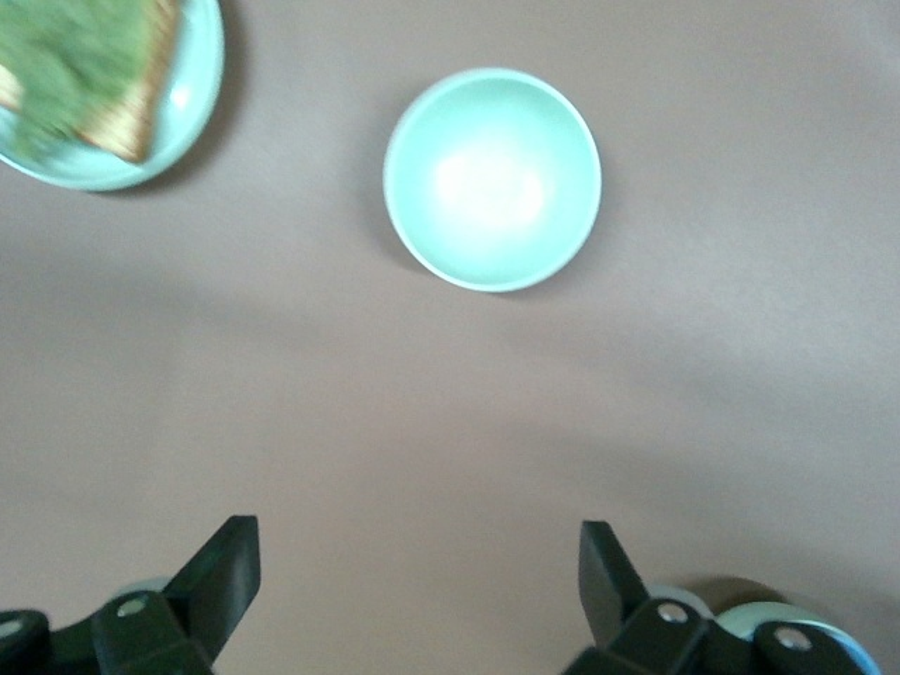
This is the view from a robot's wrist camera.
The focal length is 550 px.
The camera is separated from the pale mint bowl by 38.3 centimetres.
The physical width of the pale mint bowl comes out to 13.8 centimetres.
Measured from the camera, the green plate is 37.5 centimetres away.
